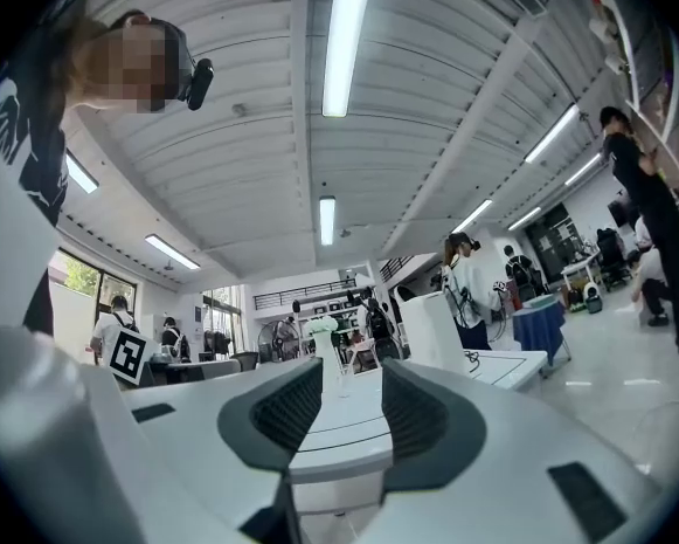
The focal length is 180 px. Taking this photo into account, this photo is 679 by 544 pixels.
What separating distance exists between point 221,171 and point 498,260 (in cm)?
568.0

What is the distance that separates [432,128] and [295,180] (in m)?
1.859

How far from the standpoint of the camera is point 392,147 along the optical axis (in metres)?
1.892

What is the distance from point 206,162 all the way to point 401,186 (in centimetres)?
269.3

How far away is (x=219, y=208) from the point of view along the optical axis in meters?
2.189

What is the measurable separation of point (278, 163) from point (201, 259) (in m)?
2.787

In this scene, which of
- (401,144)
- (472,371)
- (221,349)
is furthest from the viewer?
(221,349)

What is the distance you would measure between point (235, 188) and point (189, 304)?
14.455ft

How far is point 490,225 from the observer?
3.682 metres

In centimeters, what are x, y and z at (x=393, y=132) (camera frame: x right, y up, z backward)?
(60.8, 161.8, -168.5)

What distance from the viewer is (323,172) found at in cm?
209.5

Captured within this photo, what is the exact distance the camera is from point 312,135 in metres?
1.593

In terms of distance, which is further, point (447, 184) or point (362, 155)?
point (447, 184)

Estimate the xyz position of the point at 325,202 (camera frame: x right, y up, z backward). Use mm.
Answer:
(-178, 859, -2117)

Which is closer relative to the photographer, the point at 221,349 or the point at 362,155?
the point at 362,155

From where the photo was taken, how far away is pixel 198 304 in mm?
4613

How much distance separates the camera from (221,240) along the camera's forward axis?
2.866 m

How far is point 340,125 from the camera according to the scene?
5.061 feet

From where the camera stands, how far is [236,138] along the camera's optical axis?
1.391m

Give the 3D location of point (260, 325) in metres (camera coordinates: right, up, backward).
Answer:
(-2.487, -1.673, -5.165)

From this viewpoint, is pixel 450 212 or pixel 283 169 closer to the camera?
pixel 283 169

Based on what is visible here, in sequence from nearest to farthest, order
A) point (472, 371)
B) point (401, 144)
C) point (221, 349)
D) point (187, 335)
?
point (472, 371), point (401, 144), point (187, 335), point (221, 349)

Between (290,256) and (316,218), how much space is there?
1.473 meters
